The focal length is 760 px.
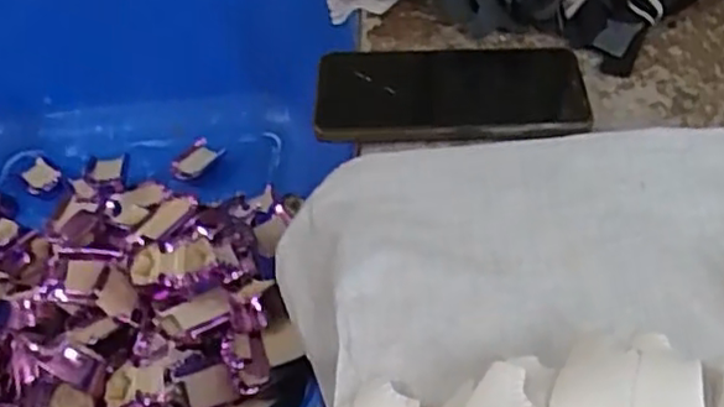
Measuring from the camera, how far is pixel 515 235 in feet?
1.234

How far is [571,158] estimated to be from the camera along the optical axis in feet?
1.321

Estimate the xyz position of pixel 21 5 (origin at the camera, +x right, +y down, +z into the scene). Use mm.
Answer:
(-346, -204, 826)

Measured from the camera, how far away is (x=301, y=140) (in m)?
0.819

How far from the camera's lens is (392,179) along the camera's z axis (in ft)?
1.356

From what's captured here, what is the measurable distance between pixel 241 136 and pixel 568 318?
0.554 metres

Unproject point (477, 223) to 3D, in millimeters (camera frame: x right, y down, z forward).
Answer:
(59, 10, 384)

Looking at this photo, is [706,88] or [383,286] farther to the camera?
[706,88]

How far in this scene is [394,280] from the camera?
37.2 centimetres

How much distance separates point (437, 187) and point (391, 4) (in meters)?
0.210

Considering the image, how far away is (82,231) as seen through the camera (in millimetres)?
622

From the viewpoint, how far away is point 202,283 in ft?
1.750

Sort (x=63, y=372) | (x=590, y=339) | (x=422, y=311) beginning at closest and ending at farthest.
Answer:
(x=590, y=339), (x=422, y=311), (x=63, y=372)

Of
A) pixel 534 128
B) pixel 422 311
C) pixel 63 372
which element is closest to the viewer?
pixel 422 311

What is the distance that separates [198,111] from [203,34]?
85 millimetres

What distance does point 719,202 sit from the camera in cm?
38.3

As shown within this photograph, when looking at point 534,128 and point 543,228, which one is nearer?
point 543,228

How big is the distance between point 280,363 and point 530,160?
19.9 cm

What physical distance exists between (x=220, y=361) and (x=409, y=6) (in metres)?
0.278

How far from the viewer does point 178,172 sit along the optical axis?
2.600 ft

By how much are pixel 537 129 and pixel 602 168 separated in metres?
0.050

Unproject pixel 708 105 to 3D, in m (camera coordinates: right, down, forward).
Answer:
(0.215, -0.061, 0.450)
